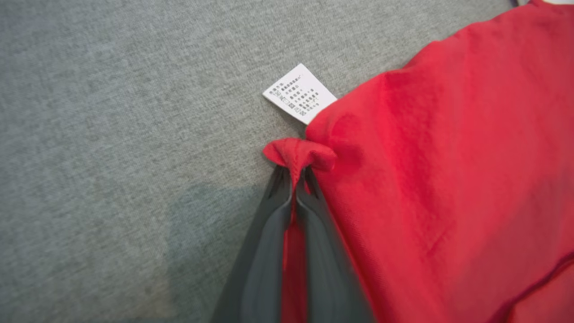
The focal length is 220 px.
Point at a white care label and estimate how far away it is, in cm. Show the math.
Location: (299, 93)
Endpoints: (281, 78), (316, 114)
Apparent size = √((316 - 281)² + (114 - 78)²) = 50 px
Physical size ≈ 2.4 cm
Depth = focal length × physical size / apparent size = 220 × 2.4 / 50 = 10.6 cm
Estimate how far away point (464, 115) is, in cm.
12.0
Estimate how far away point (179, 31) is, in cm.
10.0
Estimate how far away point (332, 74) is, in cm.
11.0
